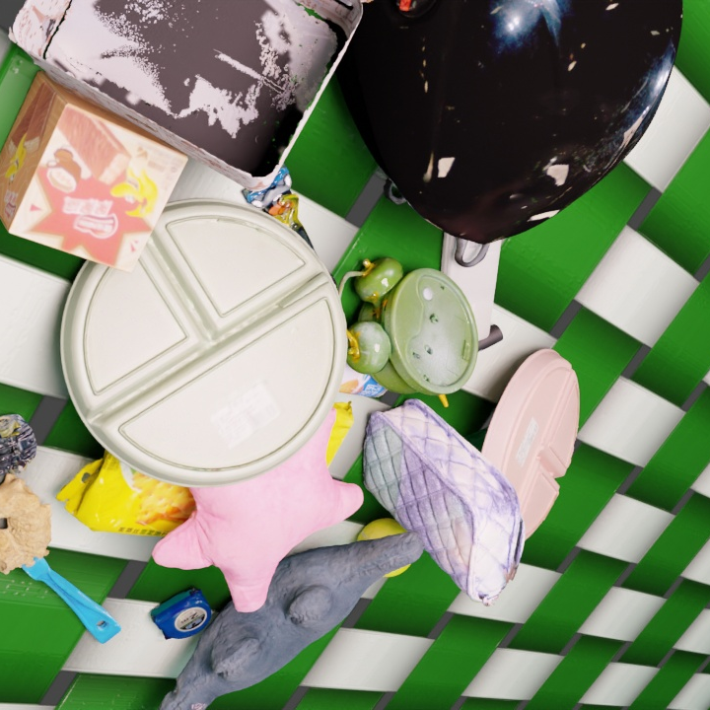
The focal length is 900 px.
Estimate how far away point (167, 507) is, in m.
0.782
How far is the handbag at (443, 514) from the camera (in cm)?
90.6
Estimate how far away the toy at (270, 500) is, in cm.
77.2
